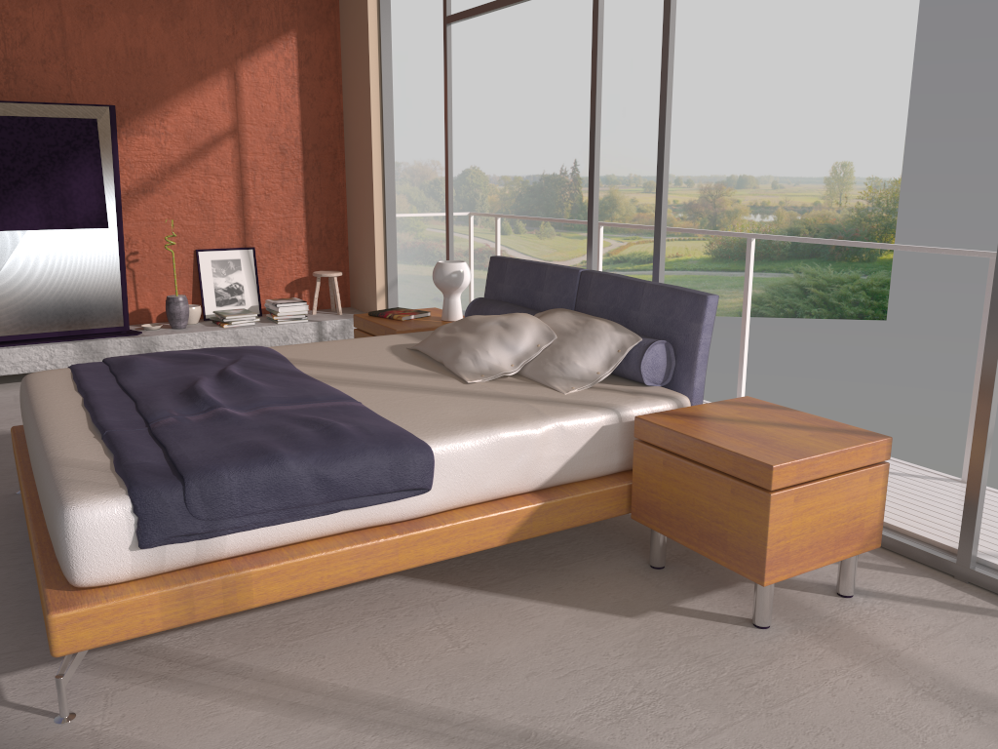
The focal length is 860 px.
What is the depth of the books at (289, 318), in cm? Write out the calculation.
Edge pixels: (265, 317), (307, 318)
Actual size: about 33.0 cm
Size in pixels = sqrt((307 - 265)^2 + (318 - 317)^2) = 42 px
Distance from the camera = focal length * actual size / size in pixels = 860 * 33.0 / 42 = 675.7 cm
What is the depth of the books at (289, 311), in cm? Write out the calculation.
Edge pixels: (265, 308), (307, 307)
Actual size: about 33.1 cm
Size in pixels = sqrt((307 - 265)^2 + (308 - 307)^2) = 42 px
Distance from the camera = focal length * actual size / size in pixels = 860 * 33.1 / 42 = 677.8 cm
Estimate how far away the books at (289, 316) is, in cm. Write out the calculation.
Edge pixels: (268, 316), (307, 317)
Actual size: about 30.9 cm
Size in pixels = sqrt((307 - 268)^2 + (317 - 316)^2) = 39 px
Distance from the camera = focal length * actual size / size in pixels = 860 * 30.9 / 39 = 681.4 cm
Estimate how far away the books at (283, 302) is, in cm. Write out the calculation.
Edge pixels: (265, 301), (306, 302)
Actual size: about 32.4 cm
Size in pixels = sqrt((306 - 265)^2 + (302 - 301)^2) = 41 px
Distance from the camera = focal length * actual size / size in pixels = 860 * 32.4 / 41 = 679.6 cm
